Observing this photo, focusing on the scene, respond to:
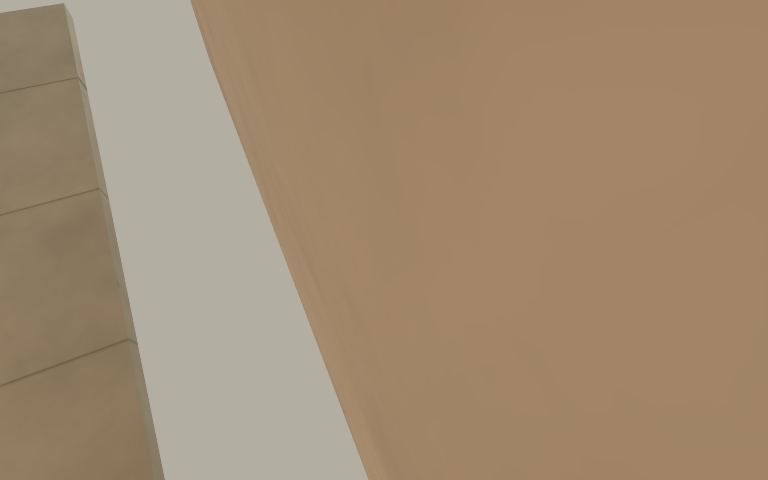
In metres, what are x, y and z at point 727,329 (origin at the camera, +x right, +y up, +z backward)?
(0.035, -0.009, -0.042)

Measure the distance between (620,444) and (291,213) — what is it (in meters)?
0.412

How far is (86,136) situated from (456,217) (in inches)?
53.38

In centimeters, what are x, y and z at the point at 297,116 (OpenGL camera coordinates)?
(-4.7, 6.7, -22.4)

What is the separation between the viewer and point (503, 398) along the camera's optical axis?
98 millimetres

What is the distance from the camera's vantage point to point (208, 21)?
683 millimetres

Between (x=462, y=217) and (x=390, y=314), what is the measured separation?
0.098 meters

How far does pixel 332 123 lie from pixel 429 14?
0.092m

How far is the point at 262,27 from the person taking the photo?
0.233m

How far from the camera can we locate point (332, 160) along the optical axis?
0.595 feet

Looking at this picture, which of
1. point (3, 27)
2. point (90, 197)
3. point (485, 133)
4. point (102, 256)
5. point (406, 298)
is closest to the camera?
point (485, 133)

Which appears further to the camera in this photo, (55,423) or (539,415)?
(55,423)

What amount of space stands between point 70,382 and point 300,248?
0.710 meters

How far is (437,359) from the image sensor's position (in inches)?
5.36

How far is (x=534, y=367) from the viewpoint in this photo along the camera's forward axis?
3.15 inches

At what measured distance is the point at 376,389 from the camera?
29.2cm

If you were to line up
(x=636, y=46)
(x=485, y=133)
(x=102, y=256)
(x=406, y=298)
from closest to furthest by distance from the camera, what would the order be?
(x=636, y=46) → (x=485, y=133) → (x=406, y=298) → (x=102, y=256)

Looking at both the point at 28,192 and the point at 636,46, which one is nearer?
the point at 636,46

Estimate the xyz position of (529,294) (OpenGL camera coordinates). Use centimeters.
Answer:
(2.6, -1.0, -7.3)

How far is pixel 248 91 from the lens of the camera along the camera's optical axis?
43.9 cm

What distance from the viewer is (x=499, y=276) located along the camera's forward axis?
81 millimetres

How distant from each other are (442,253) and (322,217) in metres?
0.167
